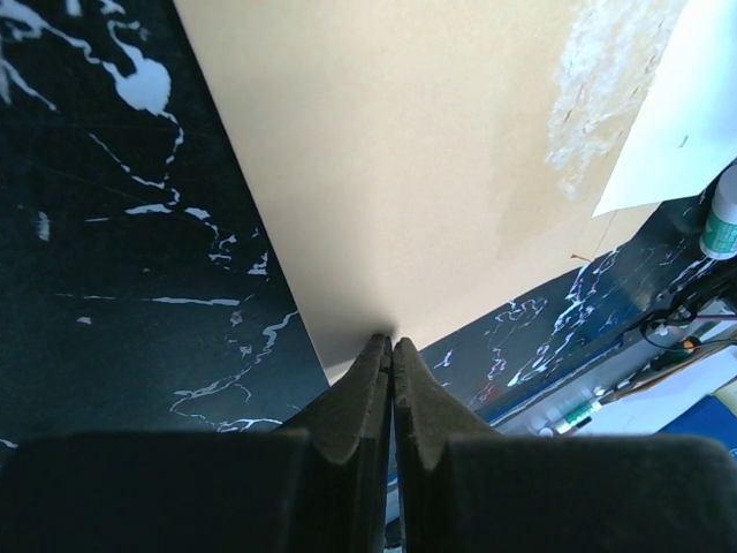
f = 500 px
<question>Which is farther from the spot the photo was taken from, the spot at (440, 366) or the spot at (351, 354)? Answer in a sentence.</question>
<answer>For the spot at (440, 366) versus the spot at (351, 354), the deeper object is the spot at (440, 366).</answer>
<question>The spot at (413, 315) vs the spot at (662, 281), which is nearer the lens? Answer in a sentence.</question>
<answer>Depth-wise, of the spot at (413, 315) and the spot at (662, 281), the nearer is the spot at (413, 315).</answer>
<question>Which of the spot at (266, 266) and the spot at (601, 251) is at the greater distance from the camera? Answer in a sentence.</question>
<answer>Comparing the spot at (601, 251) and the spot at (266, 266), the more distant object is the spot at (601, 251).</answer>
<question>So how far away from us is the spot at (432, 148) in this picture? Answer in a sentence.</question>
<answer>The z-distance from the camera to the spot at (432, 148) is 9.1 centimeters.</answer>
